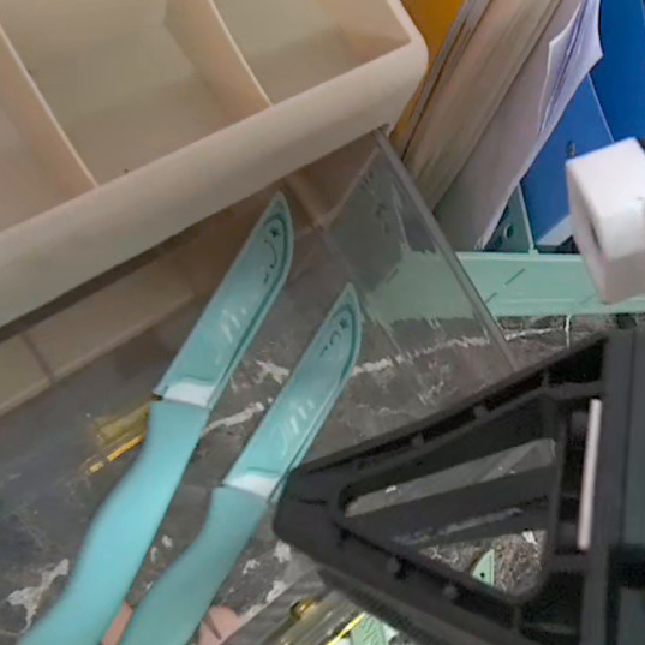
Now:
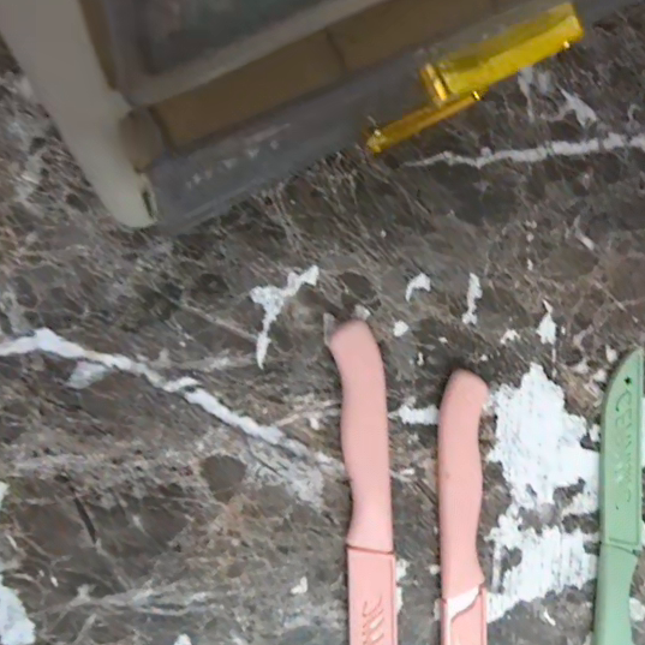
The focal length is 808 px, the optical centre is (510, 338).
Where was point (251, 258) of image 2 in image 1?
[5, 569]
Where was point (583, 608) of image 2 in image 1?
out of view
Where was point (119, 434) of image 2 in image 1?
out of view
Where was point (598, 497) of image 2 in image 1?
out of view
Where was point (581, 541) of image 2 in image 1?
out of view
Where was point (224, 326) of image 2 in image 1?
out of view
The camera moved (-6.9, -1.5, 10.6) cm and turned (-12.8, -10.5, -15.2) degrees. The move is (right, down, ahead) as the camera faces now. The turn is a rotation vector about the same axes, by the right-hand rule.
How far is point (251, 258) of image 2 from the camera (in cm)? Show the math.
Same point in image 1: (5, 569)
Lens distortion: small, but non-square pixels can throw off triangulation
Estimated depth ~ 31.3 cm
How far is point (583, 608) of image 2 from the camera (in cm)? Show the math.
Same point in image 1: out of view, so can't triangulate
Estimated depth ~ 36.3 cm
